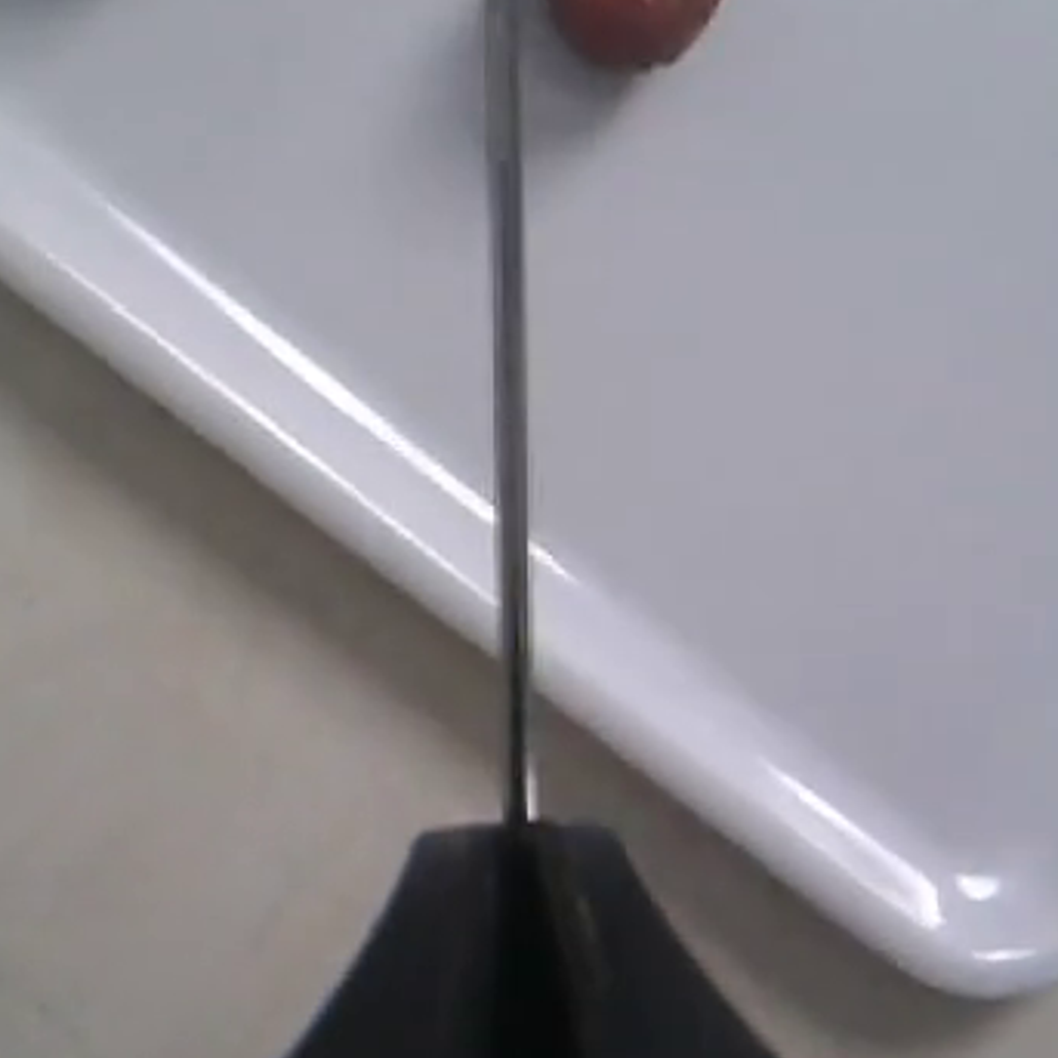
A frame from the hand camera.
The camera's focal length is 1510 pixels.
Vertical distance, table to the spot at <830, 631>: 0.00 m.
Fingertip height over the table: 0.10 m.
